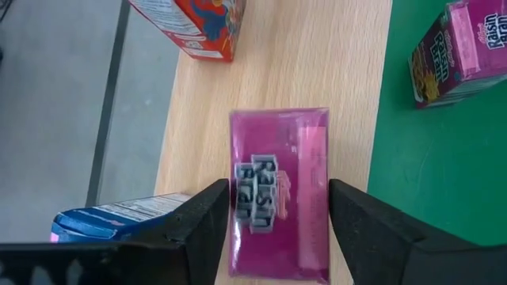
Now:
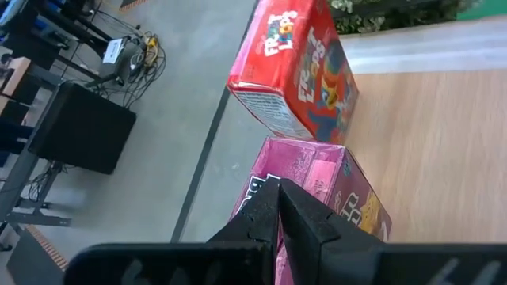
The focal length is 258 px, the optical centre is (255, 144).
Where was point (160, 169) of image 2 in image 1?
[56, 116]
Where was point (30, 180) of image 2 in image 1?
out of view
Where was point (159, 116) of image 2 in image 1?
[37, 51]
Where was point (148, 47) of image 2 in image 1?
out of view
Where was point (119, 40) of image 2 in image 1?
out of view
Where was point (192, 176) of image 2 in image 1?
[99, 118]
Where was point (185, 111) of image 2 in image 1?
[73, 43]
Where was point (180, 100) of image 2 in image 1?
[62, 29]
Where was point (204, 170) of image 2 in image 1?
[113, 111]
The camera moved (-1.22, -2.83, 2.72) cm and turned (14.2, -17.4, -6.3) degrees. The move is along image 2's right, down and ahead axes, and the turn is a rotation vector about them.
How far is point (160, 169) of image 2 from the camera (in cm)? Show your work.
In image 1: (56, 116)
Lens distortion: small
Corrected for the turn = (56, 116) rotated by (-14.2, 17.4, 6.3) degrees = (161, 166)
Parallax in y = 166 - 169 = -3 px, too small to triangulate
Estimated depth ~ 181.4 cm
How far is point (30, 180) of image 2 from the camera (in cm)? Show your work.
In image 1: out of view, so can't triangulate
Estimated depth ~ 221.5 cm
